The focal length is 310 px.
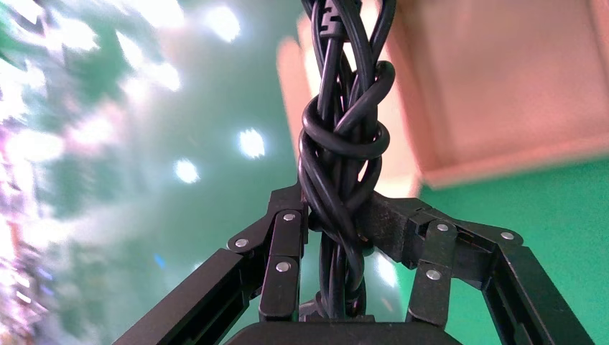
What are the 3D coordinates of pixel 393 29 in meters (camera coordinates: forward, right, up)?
(0.401, 0.113, 0.189)

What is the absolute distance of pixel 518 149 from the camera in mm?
343

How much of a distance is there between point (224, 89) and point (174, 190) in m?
0.333

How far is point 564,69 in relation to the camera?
0.311m

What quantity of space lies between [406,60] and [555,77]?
6.26 inches

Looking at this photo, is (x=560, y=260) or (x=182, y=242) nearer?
(x=560, y=260)

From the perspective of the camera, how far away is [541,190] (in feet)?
1.095

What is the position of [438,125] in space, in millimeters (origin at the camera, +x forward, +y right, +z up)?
(398, 170, 65)

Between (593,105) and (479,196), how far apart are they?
13.7cm

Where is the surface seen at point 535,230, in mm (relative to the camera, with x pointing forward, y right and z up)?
(340, 253, -59)

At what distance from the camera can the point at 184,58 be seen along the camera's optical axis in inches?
28.84

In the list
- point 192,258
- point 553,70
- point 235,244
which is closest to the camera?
point 235,244

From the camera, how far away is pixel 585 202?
0.312m

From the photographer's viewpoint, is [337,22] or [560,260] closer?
[337,22]

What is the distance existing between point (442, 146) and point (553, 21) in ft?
0.533

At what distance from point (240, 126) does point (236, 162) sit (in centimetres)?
7.7

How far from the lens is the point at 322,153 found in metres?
0.138

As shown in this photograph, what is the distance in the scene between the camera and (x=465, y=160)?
14.90 inches

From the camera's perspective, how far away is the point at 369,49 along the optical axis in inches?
4.85

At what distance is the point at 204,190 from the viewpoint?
2.441 feet

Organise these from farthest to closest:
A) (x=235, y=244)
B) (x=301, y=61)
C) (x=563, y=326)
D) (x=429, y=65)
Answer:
1. (x=301, y=61)
2. (x=429, y=65)
3. (x=235, y=244)
4. (x=563, y=326)

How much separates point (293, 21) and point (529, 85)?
36.6 cm

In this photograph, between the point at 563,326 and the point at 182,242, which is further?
the point at 182,242
